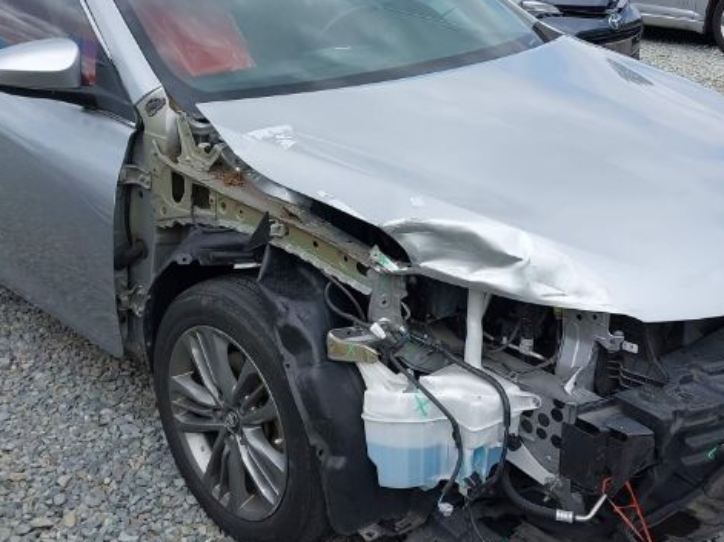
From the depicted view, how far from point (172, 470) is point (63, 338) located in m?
1.03

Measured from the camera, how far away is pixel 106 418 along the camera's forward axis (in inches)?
134

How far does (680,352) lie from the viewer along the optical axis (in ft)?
7.99

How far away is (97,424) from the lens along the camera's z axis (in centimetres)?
336

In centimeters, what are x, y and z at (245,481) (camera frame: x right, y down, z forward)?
(-33, 58, 276)

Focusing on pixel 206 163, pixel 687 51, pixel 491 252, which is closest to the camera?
pixel 491 252

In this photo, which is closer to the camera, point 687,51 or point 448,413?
point 448,413

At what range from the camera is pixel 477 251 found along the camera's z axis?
89.0 inches

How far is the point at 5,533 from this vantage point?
113 inches

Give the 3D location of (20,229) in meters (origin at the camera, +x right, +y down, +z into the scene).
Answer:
(-1.16, -0.14, 3.31)

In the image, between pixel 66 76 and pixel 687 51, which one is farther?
pixel 687 51

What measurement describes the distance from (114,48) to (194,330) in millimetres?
887

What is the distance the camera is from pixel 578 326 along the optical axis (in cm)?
232

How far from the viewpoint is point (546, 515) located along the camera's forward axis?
2.39 m

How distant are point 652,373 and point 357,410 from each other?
2.27 ft

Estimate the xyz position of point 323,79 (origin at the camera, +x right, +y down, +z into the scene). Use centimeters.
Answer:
(-12, -59, 299)

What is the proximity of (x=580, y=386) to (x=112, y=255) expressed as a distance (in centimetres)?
144

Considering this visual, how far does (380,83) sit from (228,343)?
37.2 inches

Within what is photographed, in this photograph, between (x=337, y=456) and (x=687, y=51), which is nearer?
(x=337, y=456)

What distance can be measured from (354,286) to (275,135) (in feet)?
1.59

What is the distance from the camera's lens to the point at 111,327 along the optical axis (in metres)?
3.11

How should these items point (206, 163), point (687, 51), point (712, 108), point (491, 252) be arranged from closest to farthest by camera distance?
point (491, 252), point (206, 163), point (712, 108), point (687, 51)

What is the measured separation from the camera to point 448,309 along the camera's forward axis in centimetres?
243
